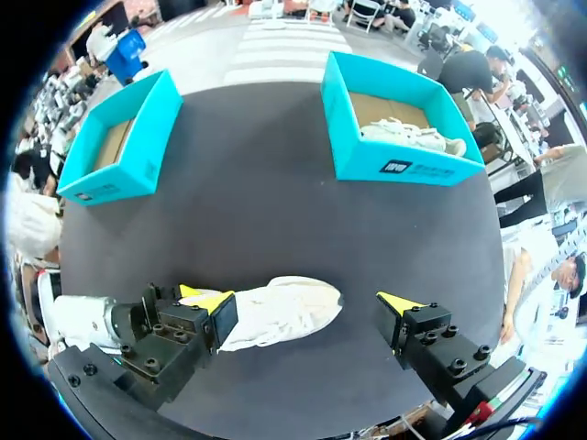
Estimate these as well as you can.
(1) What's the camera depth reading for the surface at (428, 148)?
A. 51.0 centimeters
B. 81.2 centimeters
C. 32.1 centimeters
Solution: C. 32.1 centimeters
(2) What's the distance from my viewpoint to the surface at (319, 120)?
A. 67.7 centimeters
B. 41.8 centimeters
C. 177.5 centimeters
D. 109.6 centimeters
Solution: B. 41.8 centimeters
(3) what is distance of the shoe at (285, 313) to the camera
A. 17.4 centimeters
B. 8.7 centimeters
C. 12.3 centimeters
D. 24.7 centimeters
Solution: D. 24.7 centimeters
